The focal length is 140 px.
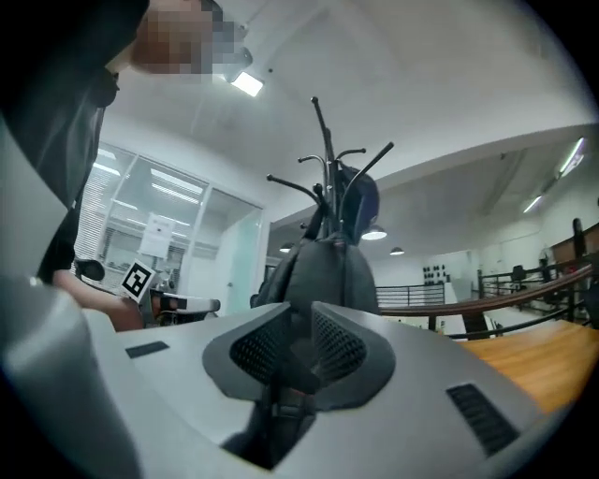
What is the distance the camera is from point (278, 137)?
2.010 m

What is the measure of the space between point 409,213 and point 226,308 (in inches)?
200.40

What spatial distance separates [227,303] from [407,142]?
344.3 centimetres

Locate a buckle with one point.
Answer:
(284, 394)

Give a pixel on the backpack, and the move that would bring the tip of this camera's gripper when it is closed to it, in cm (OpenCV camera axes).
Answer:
(323, 271), offset (3.7, -0.4, 7.7)

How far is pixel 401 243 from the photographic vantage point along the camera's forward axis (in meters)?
4.794

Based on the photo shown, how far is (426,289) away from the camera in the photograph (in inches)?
179.51

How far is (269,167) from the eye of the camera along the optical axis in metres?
2.422

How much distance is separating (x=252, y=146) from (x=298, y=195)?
3.975ft

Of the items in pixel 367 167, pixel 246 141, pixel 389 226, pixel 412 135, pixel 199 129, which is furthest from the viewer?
pixel 389 226

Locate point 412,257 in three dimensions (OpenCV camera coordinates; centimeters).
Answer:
(481.5, 98.3, 518.0)

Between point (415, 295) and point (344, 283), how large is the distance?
6988 millimetres

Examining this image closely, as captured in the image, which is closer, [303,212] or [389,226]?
[303,212]

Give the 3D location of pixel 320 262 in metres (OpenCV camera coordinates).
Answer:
(0.027, 0.037, 0.190)

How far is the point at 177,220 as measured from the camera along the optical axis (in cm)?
138.0

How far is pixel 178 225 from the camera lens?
54.19 inches

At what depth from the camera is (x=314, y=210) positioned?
74.69 inches

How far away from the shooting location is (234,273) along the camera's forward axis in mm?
2296

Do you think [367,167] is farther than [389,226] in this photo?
No
